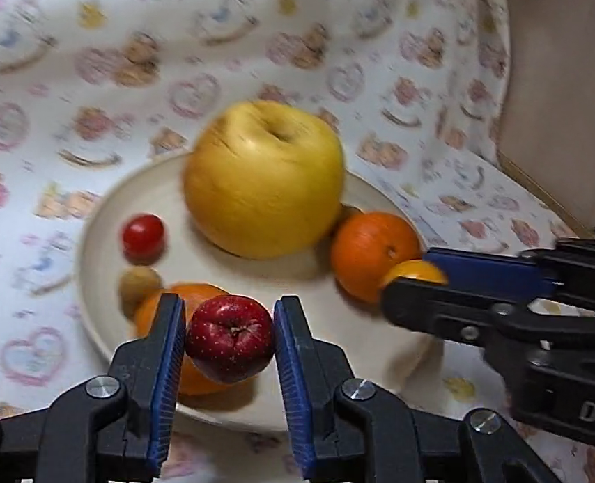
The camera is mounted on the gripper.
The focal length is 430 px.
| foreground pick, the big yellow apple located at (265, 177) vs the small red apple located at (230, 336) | the small red apple |
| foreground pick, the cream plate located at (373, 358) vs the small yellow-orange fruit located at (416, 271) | the small yellow-orange fruit |
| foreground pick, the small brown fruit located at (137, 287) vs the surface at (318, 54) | the small brown fruit located at (137, 287) |
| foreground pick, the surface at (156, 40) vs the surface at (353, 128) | the surface at (156, 40) |
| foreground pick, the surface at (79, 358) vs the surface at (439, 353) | the surface at (79, 358) |
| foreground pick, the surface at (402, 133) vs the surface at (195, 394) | the surface at (195, 394) |
